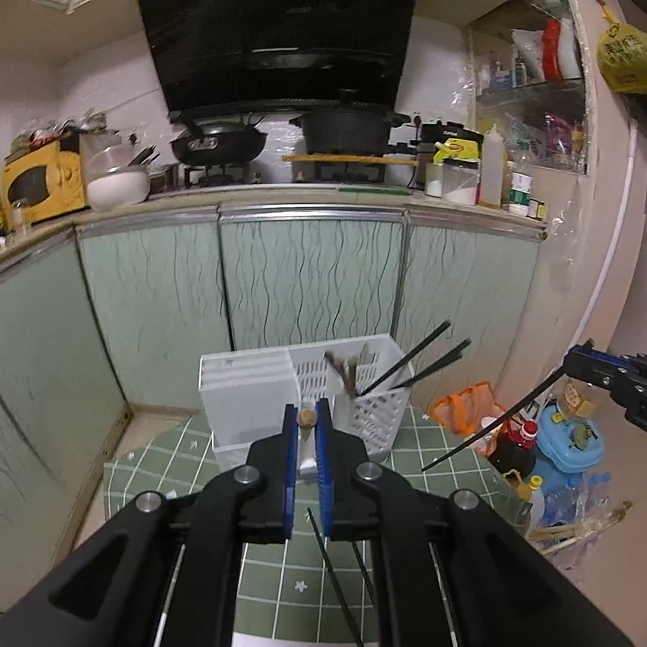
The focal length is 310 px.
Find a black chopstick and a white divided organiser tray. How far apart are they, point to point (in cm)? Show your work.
Black chopstick: pixel (428, 340), depth ~ 32.3 cm
White divided organiser tray: pixel (247, 389), depth ~ 31.9 cm
Difference across the image ~ 20.1 cm
Depth difference = 32.3 - 31.9 = 0.4 cm
Straight-line distance = sqrt(difference across the image**2 + depth difference**2) = sqrt(20.1**2 + 0.4**2) = 20.1 cm
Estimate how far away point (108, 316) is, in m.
0.818
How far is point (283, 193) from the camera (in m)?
0.659
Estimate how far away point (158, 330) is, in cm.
84.2
